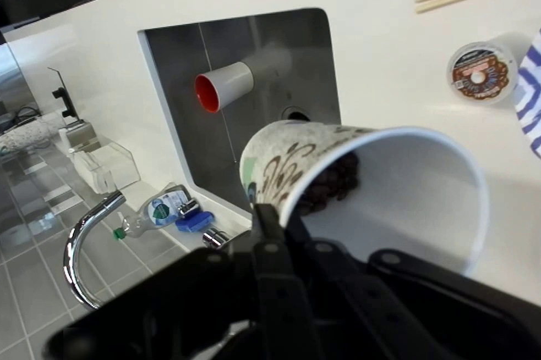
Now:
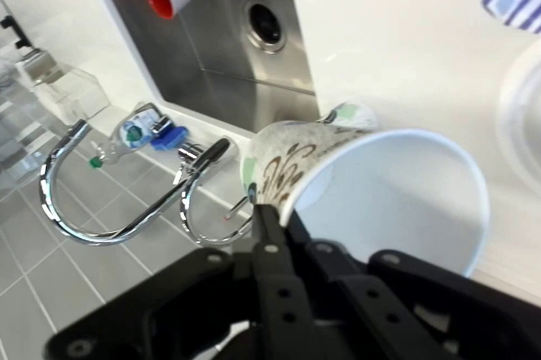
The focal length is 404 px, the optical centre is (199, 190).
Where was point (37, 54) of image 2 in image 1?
[81, 124]
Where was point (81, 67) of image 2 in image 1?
[119, 142]
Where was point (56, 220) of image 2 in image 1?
[73, 283]
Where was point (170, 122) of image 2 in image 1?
[198, 206]
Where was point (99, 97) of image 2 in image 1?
[131, 171]
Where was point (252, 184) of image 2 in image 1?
moved
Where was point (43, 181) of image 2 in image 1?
[69, 244]
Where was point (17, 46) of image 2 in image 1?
[64, 115]
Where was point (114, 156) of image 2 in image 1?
[138, 230]
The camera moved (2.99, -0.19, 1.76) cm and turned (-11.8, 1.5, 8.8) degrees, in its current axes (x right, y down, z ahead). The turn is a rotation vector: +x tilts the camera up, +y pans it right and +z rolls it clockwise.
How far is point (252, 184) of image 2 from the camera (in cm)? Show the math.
Same point in image 1: it moved, so can't triangulate
Depth ≈ 22.3 cm
